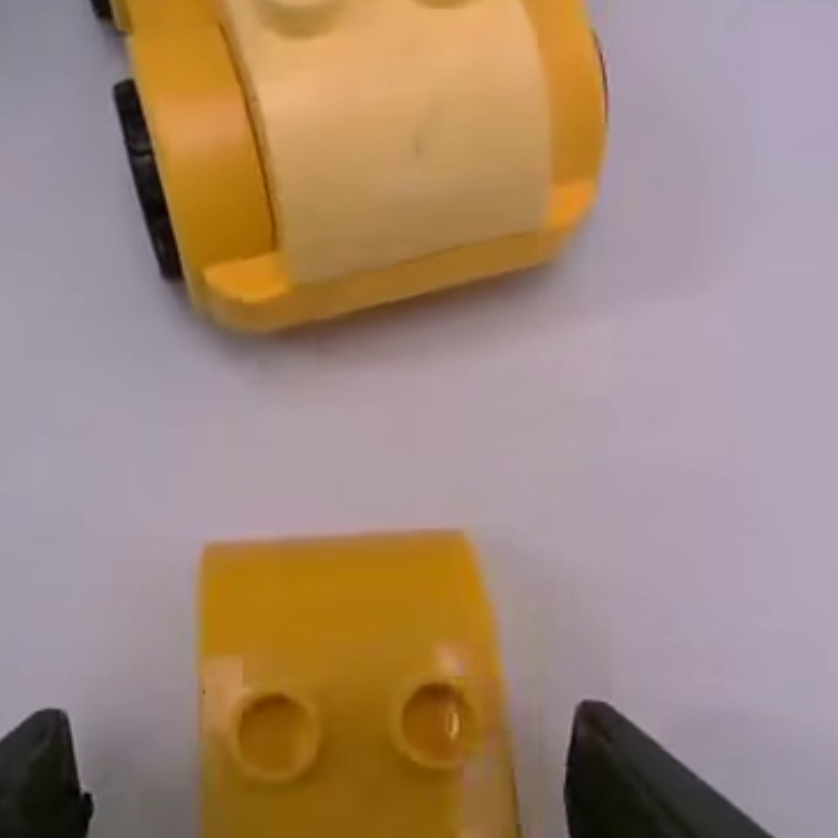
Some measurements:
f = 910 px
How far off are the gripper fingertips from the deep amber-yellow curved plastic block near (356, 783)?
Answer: About 0.013 metres.
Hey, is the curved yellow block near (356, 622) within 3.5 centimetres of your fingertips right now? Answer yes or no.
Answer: Yes.
